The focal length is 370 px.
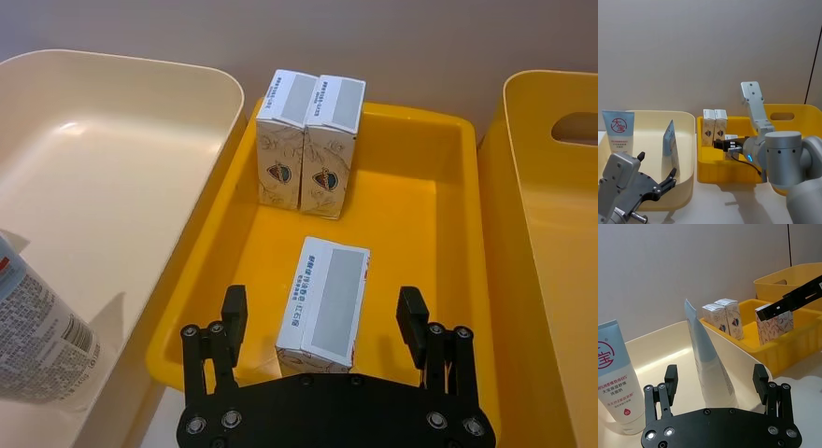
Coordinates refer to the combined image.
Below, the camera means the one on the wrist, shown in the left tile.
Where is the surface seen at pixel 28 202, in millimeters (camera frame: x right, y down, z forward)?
(-256, -20, 343)

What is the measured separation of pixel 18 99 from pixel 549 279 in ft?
1.688

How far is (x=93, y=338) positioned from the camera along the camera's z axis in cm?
22.3

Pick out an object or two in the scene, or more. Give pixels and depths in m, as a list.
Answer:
- small yellow bin (448, 186): 0.304 m
- single carton (324, 298): 0.174 m

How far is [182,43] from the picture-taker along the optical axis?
12.64 inches

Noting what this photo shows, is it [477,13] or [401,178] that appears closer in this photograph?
[477,13]

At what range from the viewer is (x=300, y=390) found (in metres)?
0.119

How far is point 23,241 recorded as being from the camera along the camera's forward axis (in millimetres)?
319

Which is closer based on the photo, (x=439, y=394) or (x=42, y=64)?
(x=439, y=394)

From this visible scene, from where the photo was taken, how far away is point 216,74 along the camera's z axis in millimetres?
329

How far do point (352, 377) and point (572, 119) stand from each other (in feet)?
0.953

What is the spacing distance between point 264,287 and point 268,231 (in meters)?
0.053

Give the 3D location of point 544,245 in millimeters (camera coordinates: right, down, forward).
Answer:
(212, 18, 315)

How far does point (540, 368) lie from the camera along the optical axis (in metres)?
0.155

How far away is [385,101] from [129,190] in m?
0.252

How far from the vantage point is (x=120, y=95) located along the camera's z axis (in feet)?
1.221

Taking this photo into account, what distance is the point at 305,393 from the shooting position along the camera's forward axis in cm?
11.8

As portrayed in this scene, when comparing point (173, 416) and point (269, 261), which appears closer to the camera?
point (173, 416)
